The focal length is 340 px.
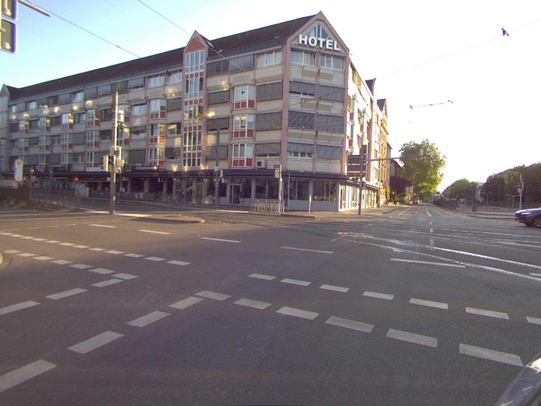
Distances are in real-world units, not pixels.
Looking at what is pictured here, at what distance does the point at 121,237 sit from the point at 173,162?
3239 cm

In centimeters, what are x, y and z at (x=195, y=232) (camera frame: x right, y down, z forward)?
(-265, 99, 1185)

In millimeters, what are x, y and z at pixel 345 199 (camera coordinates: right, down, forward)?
(8695, -374, 38830)

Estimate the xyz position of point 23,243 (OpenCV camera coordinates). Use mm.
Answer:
(-6697, 1042, 9064)

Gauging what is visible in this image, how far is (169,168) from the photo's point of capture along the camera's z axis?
4179cm

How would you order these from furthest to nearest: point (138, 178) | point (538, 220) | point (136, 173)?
point (138, 178) → point (136, 173) → point (538, 220)

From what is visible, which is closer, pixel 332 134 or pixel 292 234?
pixel 292 234

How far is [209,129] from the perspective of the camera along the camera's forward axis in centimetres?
3878

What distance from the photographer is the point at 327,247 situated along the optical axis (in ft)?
30.9

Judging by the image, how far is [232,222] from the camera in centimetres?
1566

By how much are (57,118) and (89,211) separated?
47.0m

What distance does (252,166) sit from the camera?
3566 centimetres

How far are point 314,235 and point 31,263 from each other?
25.9ft

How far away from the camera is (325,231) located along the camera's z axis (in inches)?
511

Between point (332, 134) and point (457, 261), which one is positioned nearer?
point (457, 261)

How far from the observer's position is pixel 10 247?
840 cm

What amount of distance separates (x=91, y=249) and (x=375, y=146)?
50597mm

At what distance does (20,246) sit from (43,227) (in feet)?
13.9

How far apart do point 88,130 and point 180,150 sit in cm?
1933

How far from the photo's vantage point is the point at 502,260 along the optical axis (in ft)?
26.1

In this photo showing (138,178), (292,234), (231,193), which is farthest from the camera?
(138,178)

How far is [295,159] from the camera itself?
1329 inches

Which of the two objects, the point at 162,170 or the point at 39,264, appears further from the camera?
the point at 162,170
